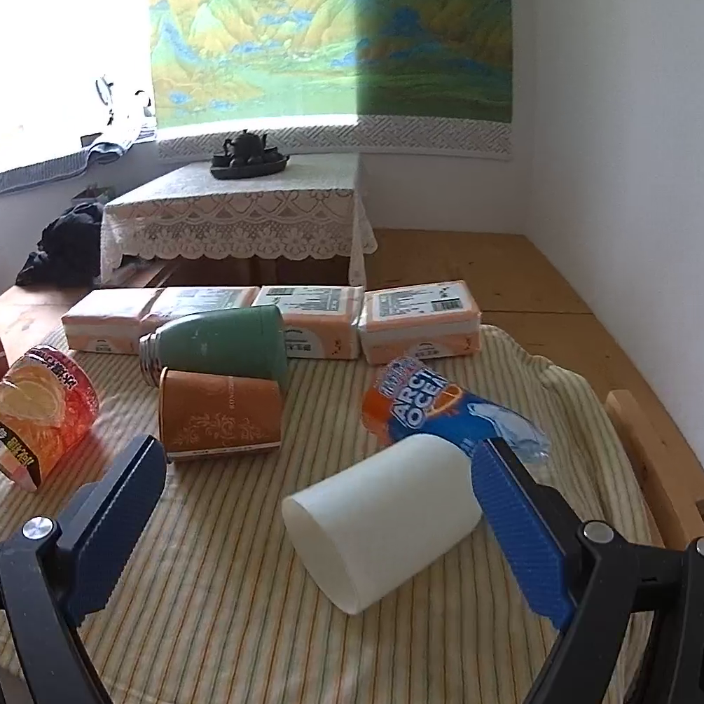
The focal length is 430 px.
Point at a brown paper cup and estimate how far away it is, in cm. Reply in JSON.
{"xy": [207, 412], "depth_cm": 27.9}
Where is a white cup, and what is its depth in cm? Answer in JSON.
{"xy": [363, 529], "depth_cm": 18.1}
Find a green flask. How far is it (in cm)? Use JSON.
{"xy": [238, 340], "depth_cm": 33.6}
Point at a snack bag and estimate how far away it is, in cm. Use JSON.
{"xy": [43, 403], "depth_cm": 26.6}
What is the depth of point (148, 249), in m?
1.133
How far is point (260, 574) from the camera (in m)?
0.226
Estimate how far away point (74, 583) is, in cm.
5.6
